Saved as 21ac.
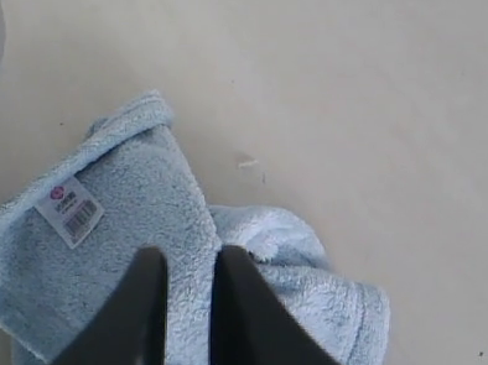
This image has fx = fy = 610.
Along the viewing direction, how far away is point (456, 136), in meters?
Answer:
about 0.493 meters
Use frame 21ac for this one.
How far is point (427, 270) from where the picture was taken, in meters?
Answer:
about 0.437 meters
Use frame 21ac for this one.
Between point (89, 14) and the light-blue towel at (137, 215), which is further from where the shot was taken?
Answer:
point (89, 14)
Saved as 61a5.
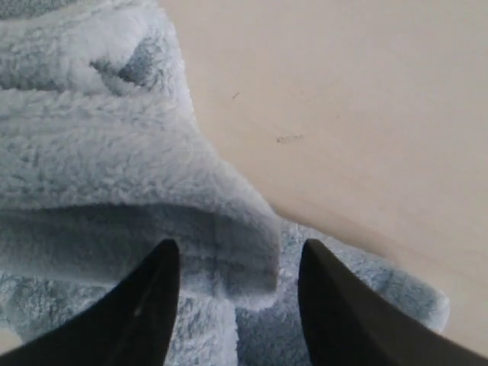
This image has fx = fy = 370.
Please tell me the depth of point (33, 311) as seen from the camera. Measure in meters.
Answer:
about 0.146 meters
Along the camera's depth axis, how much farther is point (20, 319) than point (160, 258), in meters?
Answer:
about 0.048 meters
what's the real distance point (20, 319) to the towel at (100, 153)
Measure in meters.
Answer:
about 0.096 meters
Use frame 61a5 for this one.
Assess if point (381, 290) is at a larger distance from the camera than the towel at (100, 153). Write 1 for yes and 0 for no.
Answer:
1
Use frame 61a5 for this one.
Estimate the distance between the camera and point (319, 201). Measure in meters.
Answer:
about 0.142 meters
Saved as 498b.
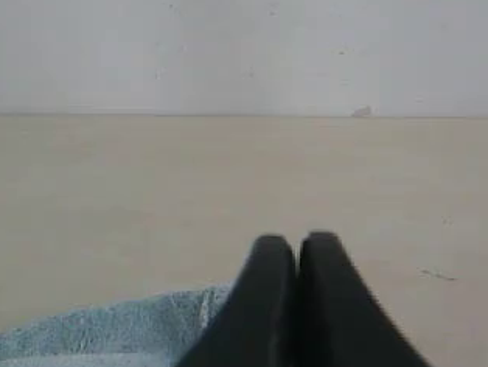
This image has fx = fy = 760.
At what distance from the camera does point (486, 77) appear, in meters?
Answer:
about 0.666 meters
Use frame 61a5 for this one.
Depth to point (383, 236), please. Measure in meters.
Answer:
about 0.140 meters
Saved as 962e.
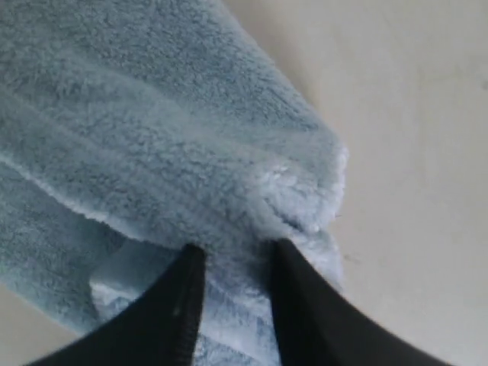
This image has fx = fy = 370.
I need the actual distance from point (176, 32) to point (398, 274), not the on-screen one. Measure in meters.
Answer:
about 0.163 meters
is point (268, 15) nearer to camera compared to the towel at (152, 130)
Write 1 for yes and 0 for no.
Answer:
0
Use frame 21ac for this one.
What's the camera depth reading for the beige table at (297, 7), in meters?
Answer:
about 0.547 meters
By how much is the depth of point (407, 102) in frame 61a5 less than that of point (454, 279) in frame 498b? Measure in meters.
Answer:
0.358 meters
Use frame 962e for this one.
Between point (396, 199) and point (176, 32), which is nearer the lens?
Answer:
point (176, 32)
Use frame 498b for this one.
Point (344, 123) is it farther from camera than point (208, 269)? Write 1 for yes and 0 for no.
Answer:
1
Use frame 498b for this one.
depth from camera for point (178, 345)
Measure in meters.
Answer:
about 0.465 meters
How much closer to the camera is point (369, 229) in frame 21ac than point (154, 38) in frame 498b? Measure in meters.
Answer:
0.324 meters
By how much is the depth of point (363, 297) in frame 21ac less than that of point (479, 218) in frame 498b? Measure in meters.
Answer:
0.166 meters
